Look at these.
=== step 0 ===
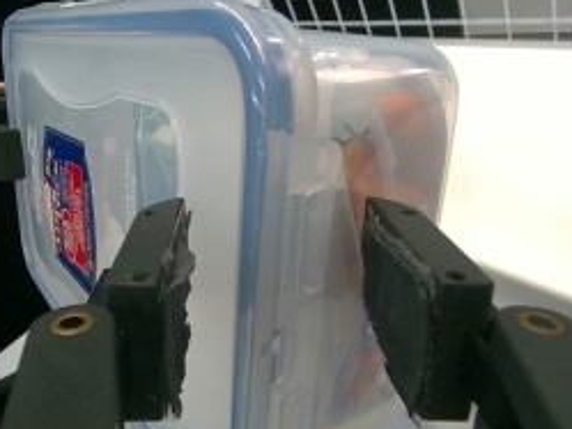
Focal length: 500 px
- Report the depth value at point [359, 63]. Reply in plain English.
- Point [359, 63] sits about 100 mm away.
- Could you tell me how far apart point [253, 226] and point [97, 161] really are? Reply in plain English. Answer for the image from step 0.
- About 104 mm, straight-line.
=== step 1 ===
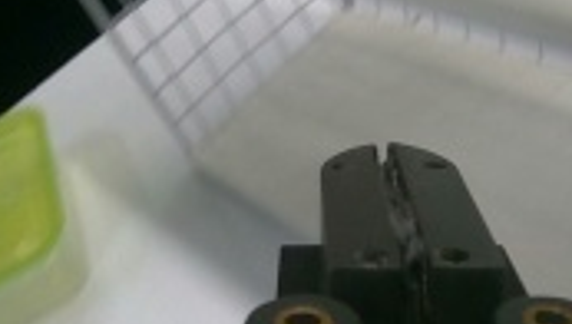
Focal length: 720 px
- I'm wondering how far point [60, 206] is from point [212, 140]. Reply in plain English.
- About 100 mm, straight-line.
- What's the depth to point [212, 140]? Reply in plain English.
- 453 mm or so.
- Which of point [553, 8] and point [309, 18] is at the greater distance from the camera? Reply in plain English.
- point [309, 18]
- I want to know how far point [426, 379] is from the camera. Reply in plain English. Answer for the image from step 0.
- About 77 mm from the camera.
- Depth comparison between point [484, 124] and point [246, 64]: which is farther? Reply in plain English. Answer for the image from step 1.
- The farther one is point [246, 64].
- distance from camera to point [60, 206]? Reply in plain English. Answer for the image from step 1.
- Roughly 408 mm.
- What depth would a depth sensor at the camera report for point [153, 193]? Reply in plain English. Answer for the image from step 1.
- Close to 461 mm.
